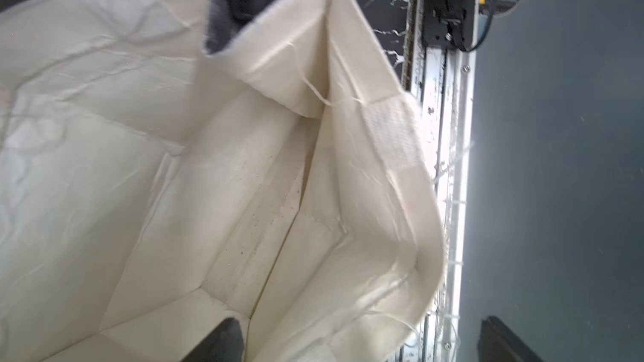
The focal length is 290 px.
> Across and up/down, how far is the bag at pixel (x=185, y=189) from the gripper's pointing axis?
Left: 7.3 inches, down: 2.5 inches.
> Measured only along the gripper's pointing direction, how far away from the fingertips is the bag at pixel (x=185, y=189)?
~7.8 inches.
